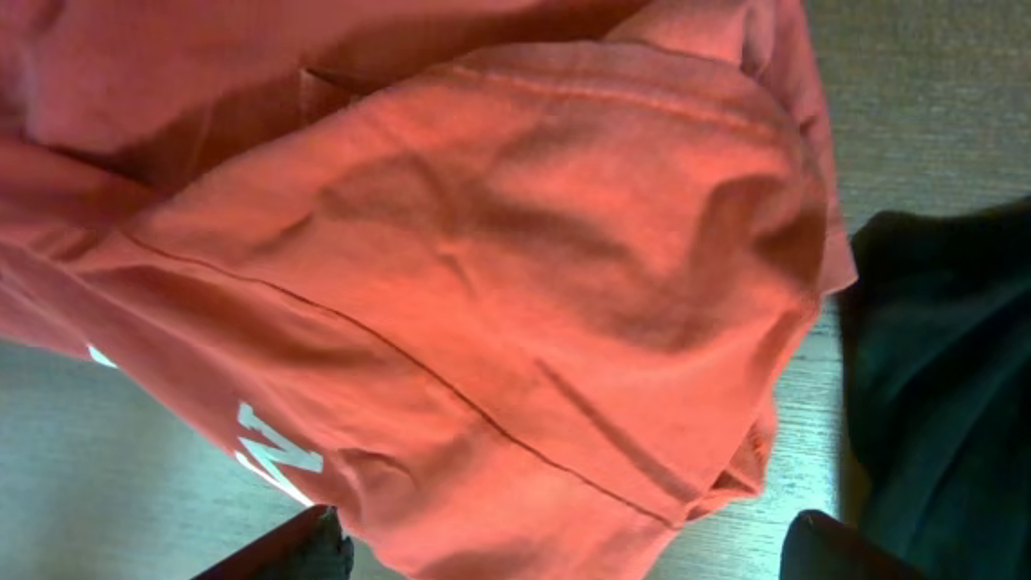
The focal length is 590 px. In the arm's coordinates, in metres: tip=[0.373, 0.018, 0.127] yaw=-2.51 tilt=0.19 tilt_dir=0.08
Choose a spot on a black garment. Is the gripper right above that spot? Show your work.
Black garment: pixel (995, 304)
Spot straight below the gripper: (625, 301)
Error right in the image: about 0.115 m
Error up in the image: about 0.012 m
Image right, in the arm's axes = (cos(yaw), sin(yaw)) = (cos(-2.51), sin(-2.51)) = (-0.807, -0.590)
Image up, in the arm's axes = (-sin(yaw), cos(yaw)) = (0.590, -0.807)
Move = error right * image right + error up * image up = 0.115 * (-0.807, -0.590) + 0.012 * (0.590, -0.807) = (-0.086, -0.078) m
Target = tip + move = (0.373, 0.018) + (-0.086, -0.078) = (0.287, -0.060) m
Distance to move = sqrt((-0.086)^2 + (-0.078)^2) = 0.116 m
Lined up (within 0.02 m)? 0.116 >= 0.02, so no
